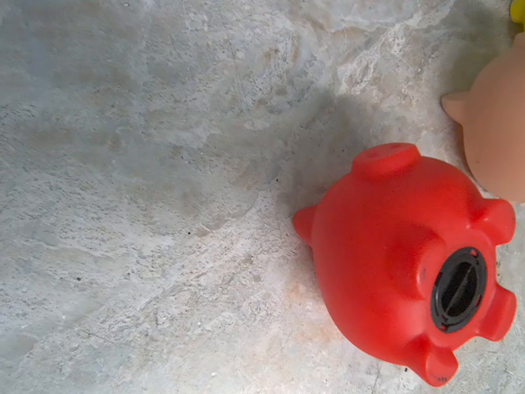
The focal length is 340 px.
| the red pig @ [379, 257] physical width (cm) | 12.0 |
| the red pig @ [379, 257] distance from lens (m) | 0.161 |
